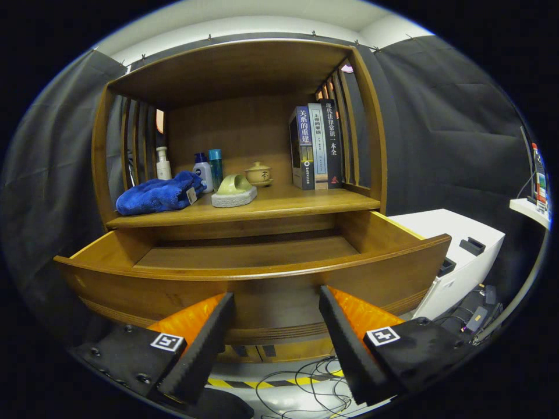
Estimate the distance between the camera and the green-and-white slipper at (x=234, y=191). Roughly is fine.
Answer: About 14 in.
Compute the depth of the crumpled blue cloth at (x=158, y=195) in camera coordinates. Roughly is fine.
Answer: The crumpled blue cloth at (x=158, y=195) sits about 13 in away.
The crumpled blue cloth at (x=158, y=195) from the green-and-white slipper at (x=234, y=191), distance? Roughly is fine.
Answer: 6 in or so.
